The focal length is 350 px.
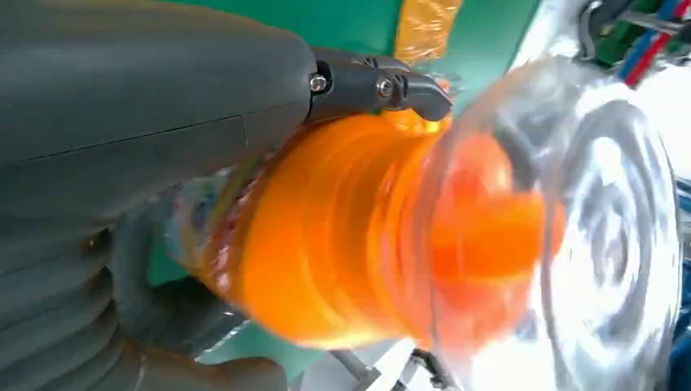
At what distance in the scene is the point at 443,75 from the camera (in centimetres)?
51.6

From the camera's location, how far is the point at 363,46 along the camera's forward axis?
37.8 centimetres

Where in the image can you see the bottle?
[367, 236]
